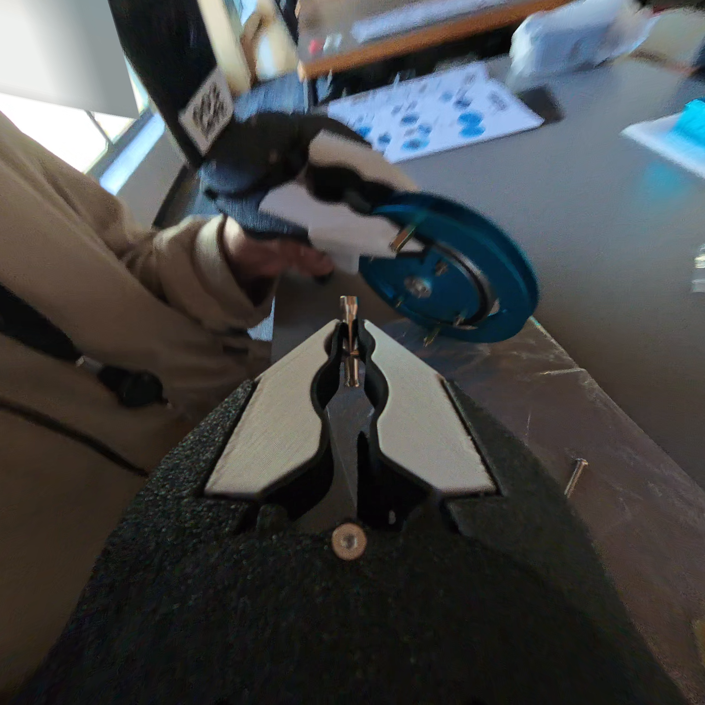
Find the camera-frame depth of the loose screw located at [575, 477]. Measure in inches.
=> 6.5 inches
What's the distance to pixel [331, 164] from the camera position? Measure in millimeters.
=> 174 millimeters
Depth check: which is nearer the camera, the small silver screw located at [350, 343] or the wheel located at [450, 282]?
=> the small silver screw
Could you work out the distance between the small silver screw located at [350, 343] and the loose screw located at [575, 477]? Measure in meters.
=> 0.147 meters
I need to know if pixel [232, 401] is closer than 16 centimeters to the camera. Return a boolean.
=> true
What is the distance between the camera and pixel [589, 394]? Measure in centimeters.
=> 19.1 centimeters
